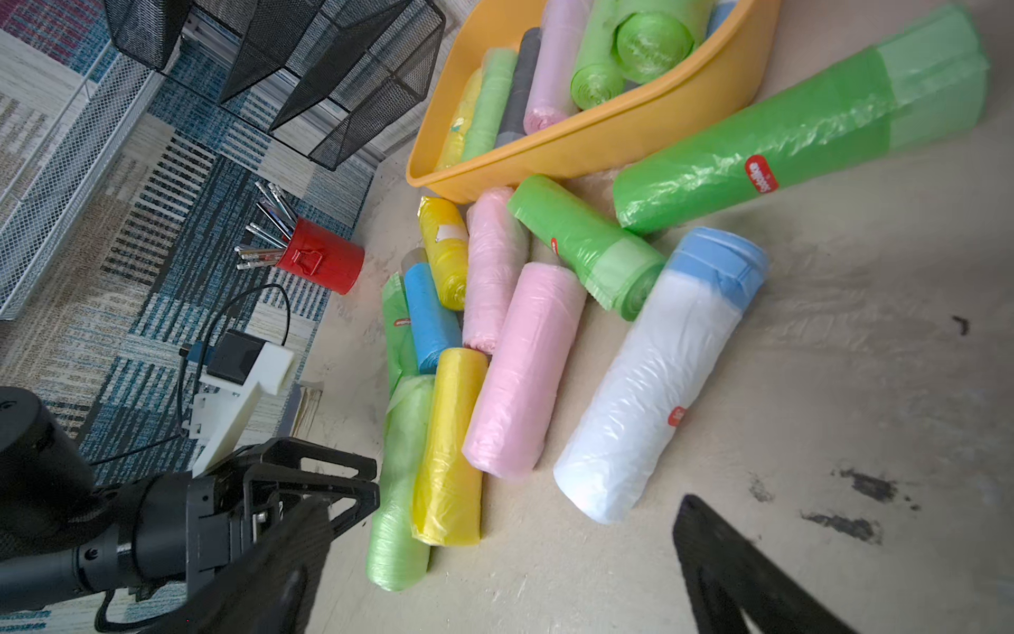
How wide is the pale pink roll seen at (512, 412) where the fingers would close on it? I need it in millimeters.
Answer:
Roughly 48 millimeters
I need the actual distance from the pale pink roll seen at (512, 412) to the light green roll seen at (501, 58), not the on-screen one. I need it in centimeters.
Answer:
Roughly 35.3 centimeters
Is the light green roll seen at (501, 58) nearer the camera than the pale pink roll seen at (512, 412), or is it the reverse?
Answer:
The pale pink roll
